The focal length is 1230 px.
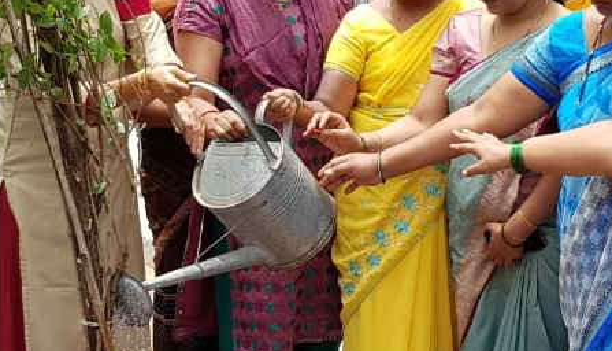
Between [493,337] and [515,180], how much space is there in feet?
1.47

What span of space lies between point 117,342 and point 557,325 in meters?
1.19

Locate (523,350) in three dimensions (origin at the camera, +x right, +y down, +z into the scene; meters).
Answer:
(0.58, 0.47, 3.24)

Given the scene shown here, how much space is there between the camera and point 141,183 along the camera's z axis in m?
4.13

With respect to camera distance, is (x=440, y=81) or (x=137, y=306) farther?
(x=440, y=81)

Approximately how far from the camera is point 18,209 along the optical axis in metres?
3.24

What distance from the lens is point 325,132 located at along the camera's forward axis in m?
3.29

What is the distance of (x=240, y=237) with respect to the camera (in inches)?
114

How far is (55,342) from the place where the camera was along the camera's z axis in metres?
3.30

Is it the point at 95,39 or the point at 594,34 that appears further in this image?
the point at 594,34

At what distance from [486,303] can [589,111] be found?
2.45 feet

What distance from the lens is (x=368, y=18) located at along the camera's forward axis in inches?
140

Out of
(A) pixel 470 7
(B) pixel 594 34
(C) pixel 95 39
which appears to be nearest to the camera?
(C) pixel 95 39

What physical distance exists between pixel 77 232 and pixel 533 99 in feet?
3.84

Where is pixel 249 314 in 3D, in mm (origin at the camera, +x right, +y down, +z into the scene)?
(-169, 421, 3743)

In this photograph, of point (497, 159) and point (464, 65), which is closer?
point (497, 159)

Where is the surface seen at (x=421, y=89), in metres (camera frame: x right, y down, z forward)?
(0.33, -0.24, 3.50)

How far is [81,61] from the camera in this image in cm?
255

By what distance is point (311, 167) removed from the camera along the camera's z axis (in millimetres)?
3696

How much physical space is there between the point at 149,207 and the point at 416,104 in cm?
111

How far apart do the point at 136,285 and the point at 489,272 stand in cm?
112

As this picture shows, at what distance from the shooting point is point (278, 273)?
3711 mm

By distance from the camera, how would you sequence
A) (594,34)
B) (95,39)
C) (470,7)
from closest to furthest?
1. (95,39)
2. (594,34)
3. (470,7)
